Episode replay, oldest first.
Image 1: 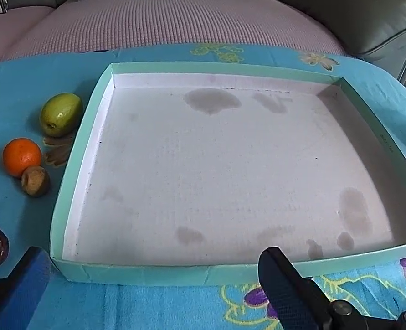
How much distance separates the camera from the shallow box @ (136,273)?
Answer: 138 millimetres
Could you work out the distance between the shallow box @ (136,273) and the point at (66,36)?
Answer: 474 millimetres
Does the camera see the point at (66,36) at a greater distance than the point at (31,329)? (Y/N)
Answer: Y
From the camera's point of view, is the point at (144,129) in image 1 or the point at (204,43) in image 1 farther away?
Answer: The point at (204,43) in image 1
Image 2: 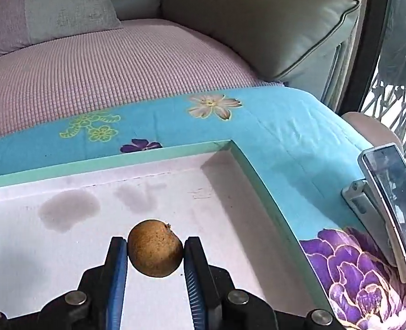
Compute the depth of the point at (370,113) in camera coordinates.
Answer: 1113 millimetres
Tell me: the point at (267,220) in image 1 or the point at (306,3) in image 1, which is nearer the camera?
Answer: The point at (267,220) in image 1
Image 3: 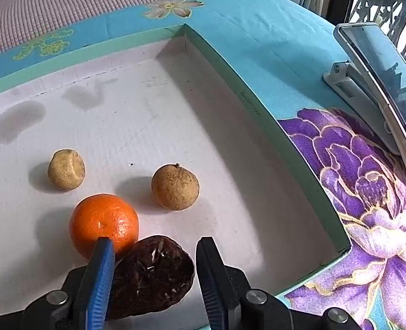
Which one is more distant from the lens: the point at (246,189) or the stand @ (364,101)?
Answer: The stand @ (364,101)
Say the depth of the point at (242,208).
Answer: 165 millimetres
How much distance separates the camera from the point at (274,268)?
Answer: 144 millimetres
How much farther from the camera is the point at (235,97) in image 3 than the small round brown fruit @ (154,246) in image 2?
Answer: 93 millimetres
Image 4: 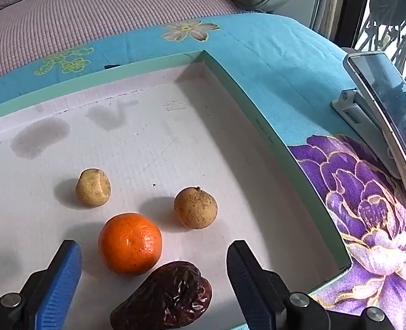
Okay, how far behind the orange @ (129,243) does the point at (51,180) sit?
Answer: 56 millimetres
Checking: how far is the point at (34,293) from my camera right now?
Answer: 69 millimetres
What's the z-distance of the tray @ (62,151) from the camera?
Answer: 213 millimetres
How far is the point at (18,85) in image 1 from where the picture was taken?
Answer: 303 millimetres
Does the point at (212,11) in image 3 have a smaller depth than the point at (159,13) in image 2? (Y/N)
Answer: Y
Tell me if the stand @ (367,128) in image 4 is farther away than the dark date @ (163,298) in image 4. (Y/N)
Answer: Y
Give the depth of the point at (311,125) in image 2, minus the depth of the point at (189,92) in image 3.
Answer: 157 millimetres
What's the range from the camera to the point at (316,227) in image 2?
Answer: 250 millimetres
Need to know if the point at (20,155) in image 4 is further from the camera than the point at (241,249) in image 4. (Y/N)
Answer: Y
